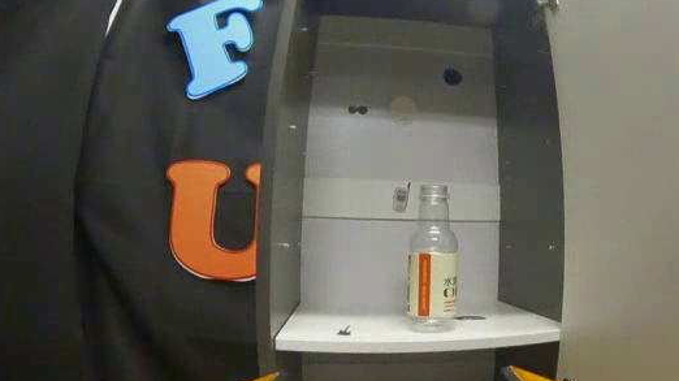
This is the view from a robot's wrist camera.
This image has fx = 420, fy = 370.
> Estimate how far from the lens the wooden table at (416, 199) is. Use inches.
Not visible
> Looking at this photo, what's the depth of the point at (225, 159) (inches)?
34.7
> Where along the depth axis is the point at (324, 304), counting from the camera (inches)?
25.8
